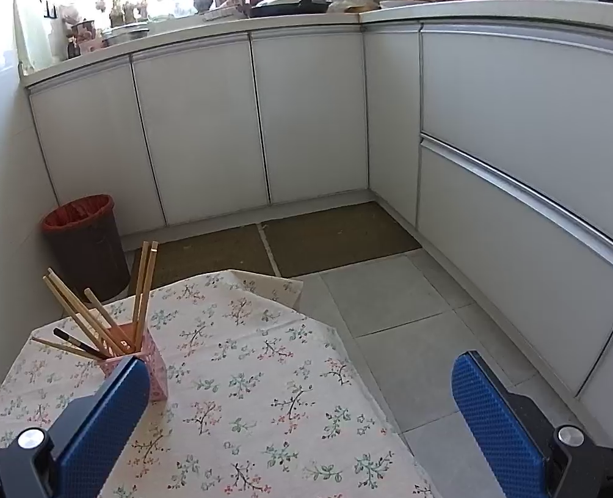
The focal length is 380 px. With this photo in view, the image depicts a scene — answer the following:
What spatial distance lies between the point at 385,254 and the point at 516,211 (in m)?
0.572

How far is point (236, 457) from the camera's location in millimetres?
406

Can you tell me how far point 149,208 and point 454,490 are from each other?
4.221ft

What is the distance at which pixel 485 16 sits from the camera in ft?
2.009

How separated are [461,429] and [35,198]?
1.375m

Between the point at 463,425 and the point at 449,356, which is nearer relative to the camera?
the point at 463,425

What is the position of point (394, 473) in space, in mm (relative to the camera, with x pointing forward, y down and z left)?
(370, 258, -103)

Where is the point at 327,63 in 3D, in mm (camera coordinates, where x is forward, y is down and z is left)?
(1213, -651, -75)

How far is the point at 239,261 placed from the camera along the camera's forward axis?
127.1cm

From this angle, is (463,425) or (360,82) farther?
(360,82)

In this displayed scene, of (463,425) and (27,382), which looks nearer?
(27,382)

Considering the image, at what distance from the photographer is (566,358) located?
1.977ft

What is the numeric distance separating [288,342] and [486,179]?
1.876 ft

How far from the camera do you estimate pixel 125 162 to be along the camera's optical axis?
3.919 feet

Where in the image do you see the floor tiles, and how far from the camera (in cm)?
(400, 314), 98.9 cm

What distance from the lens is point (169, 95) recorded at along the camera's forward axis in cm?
112.8

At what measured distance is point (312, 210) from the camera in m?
1.516

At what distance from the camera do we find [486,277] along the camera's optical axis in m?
0.856
